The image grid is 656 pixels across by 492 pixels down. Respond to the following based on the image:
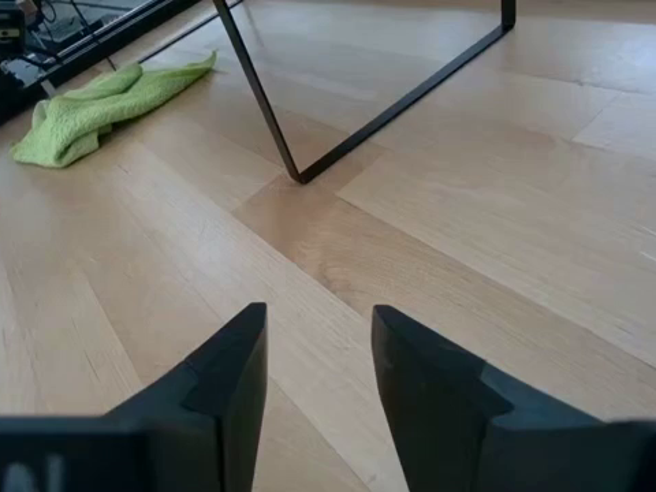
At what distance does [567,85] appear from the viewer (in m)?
0.27

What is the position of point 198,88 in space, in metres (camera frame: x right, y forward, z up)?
(-0.128, 0.428, 0.156)

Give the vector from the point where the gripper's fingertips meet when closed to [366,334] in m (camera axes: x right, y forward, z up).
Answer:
(0.016, 0.078, -0.018)

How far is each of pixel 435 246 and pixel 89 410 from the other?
17.8 centimetres

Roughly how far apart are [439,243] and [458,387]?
0.15 meters

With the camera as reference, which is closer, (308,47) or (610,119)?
(610,119)

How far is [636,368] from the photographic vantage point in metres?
0.15

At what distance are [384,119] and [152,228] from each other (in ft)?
0.55

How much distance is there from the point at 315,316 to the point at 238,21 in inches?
18.43

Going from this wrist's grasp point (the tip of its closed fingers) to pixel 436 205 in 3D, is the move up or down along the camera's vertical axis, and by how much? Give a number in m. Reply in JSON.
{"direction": "up", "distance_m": 0.039}

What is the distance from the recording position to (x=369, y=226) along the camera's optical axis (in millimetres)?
231

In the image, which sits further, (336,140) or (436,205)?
(336,140)

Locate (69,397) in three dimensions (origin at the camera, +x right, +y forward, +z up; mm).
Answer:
(-127, 206, -74)

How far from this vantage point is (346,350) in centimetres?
18.5

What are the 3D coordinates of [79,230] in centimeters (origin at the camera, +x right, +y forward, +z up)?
(-18.2, 31.0, 1.2)

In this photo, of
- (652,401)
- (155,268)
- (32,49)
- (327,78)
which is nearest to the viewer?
(652,401)

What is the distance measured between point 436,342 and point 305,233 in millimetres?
160

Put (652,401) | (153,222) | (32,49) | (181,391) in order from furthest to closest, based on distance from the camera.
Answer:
(32,49), (153,222), (652,401), (181,391)

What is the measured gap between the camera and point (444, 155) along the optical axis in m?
0.25

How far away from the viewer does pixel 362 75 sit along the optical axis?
34.4cm

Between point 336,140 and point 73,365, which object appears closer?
point 73,365

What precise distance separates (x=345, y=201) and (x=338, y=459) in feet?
0.45

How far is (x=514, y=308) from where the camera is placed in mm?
178

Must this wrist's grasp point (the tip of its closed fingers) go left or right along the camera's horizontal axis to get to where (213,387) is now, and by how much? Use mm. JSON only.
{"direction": "left", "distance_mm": 17}

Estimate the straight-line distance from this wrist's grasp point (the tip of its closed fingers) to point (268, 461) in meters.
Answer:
0.08

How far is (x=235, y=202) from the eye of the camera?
27.7 centimetres

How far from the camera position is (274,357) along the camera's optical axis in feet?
0.63
